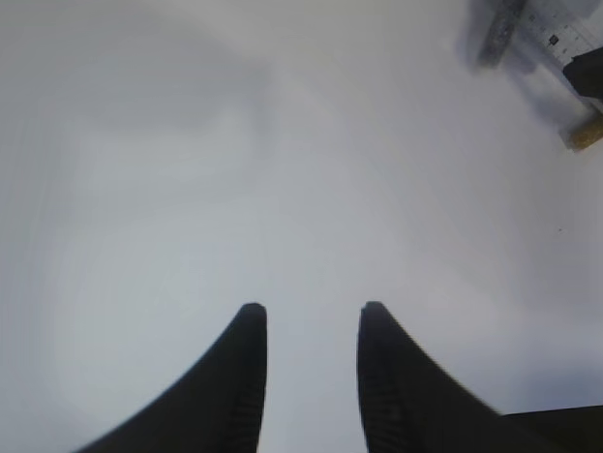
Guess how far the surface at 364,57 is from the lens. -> 32.0 cm
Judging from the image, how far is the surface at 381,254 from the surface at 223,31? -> 19.0 cm
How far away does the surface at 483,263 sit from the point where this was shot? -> 34.1 cm
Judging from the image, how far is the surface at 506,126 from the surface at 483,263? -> 9.7 cm
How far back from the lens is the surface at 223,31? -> 32.2 cm
